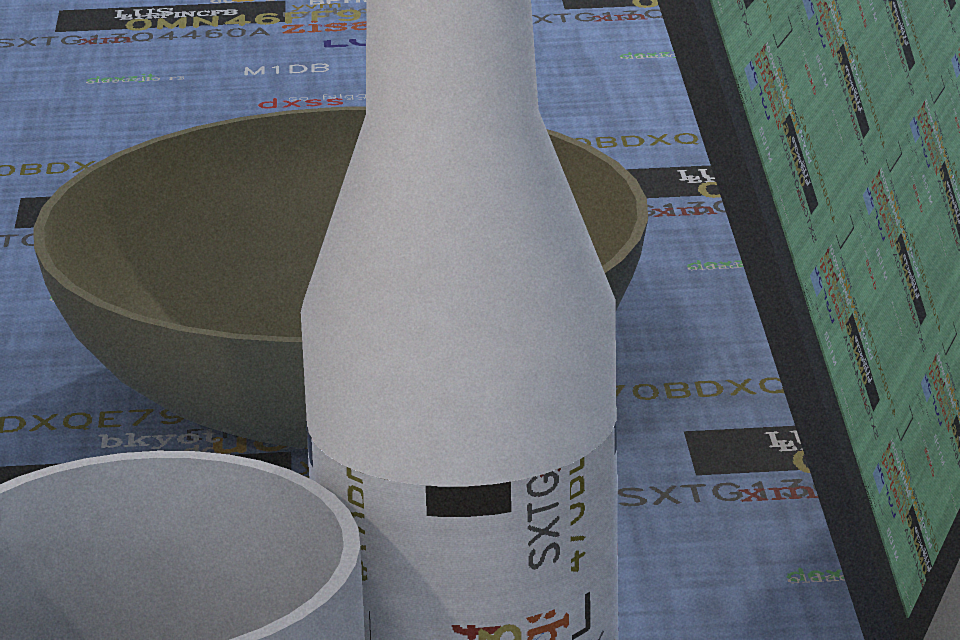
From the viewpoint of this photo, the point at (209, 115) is 106 centimeters away.
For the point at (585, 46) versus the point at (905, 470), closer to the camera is the point at (905, 470).
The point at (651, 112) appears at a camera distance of 105 centimeters.
